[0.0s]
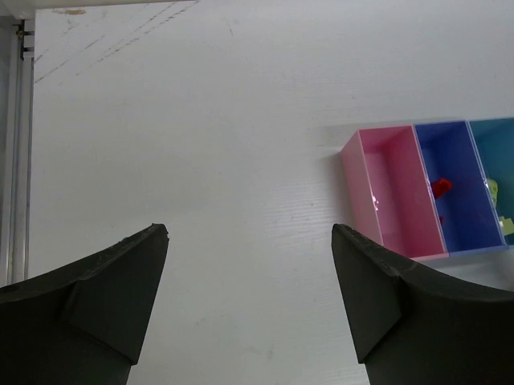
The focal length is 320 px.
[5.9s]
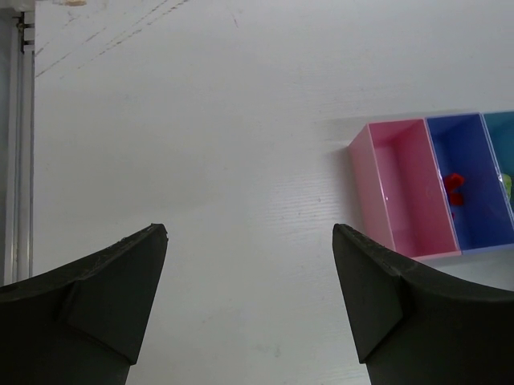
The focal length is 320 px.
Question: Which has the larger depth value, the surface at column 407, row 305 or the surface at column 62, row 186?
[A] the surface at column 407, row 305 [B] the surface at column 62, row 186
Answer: B

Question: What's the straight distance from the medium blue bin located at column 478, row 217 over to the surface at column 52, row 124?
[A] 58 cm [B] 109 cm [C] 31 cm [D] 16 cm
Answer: A

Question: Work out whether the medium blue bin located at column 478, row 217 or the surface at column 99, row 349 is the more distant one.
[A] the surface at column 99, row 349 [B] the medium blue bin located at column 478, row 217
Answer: B

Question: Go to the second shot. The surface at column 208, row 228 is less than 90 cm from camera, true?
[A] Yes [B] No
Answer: A

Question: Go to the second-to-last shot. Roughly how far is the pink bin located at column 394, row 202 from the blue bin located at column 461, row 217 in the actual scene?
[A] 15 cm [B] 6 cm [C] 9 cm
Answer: C

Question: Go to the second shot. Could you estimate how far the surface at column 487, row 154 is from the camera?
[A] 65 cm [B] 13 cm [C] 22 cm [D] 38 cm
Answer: D

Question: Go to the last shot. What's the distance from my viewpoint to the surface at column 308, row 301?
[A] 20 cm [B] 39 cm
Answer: B

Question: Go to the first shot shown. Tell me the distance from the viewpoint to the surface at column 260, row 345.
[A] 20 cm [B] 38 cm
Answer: B

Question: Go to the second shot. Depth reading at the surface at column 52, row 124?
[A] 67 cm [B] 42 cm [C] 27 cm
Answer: B

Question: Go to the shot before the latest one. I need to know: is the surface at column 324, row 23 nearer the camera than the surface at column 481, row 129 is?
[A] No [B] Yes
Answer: A

